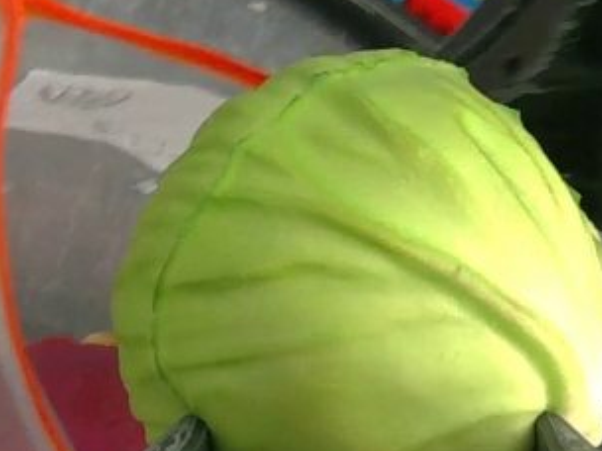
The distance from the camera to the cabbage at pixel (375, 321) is 4.9 in.
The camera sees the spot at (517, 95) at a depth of 8.1 in.
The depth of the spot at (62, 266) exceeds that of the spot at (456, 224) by 12.6 in.
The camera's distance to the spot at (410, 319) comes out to 5.0 in.
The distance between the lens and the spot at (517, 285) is 5.1 in.
